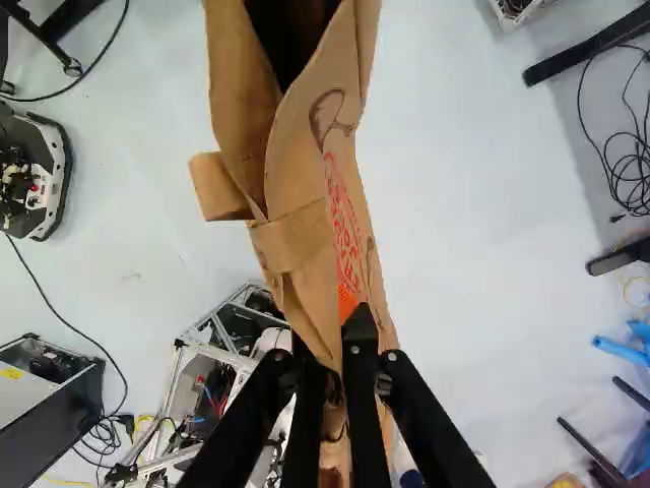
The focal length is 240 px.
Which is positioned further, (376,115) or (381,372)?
(376,115)

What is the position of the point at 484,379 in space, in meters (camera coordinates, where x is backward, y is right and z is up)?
(-1.222, 0.769, -0.638)

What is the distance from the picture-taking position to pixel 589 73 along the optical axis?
0.93 metres

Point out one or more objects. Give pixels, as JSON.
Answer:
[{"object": "bag", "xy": [305, 202]}]

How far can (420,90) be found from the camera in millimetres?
971

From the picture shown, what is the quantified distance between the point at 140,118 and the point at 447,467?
1.45m

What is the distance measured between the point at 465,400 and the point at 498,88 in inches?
57.46

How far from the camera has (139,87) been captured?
3.284ft

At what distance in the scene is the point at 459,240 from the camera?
109.3 centimetres

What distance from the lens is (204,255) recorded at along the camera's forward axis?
1144mm

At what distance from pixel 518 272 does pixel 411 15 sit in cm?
117.0

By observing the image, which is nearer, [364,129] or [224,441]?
[224,441]

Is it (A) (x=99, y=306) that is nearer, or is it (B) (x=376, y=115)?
(B) (x=376, y=115)

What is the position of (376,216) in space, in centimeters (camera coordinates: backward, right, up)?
(-107.6, 18.7, 17.1)

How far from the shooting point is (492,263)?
1.11 m

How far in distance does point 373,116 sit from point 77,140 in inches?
52.10

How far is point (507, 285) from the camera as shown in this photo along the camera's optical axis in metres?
1.12

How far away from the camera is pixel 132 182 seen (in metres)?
1.08
